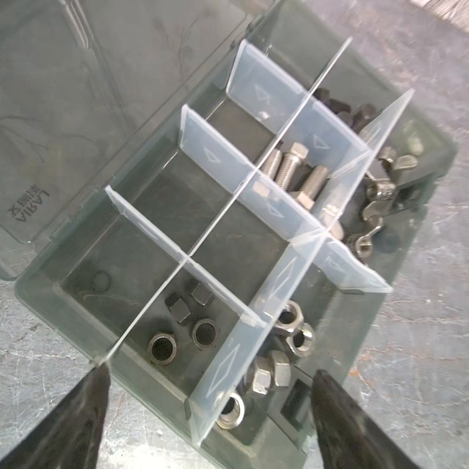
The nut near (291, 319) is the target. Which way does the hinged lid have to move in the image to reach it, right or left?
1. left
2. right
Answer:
2
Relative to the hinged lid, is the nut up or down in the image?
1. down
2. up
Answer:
1
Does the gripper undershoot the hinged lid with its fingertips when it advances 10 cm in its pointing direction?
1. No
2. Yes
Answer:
2
